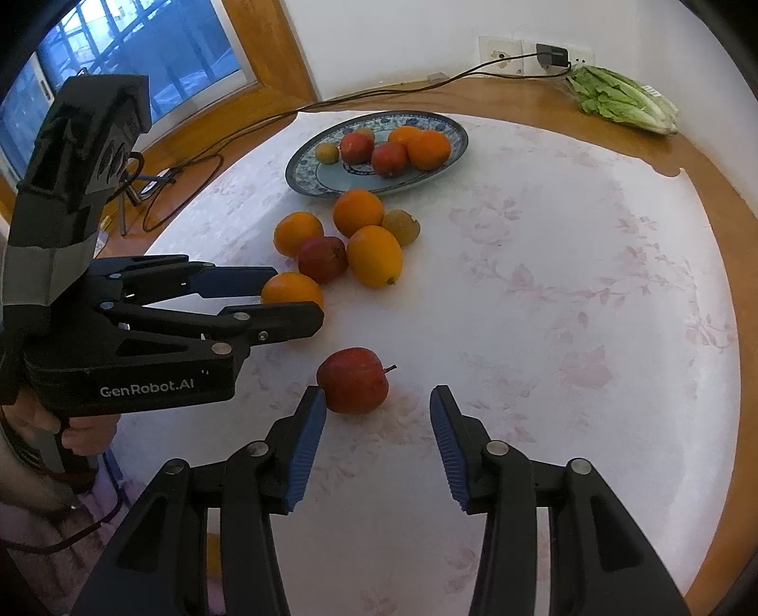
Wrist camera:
[request] Give me the width of the red fruit located at (322, 257), please.
[reply] Roughly 3.0 cm.
[request] Q: distance between the red fruit located at (322, 257) and the orange located at (359, 208)?
[reply] Roughly 4.1 cm.
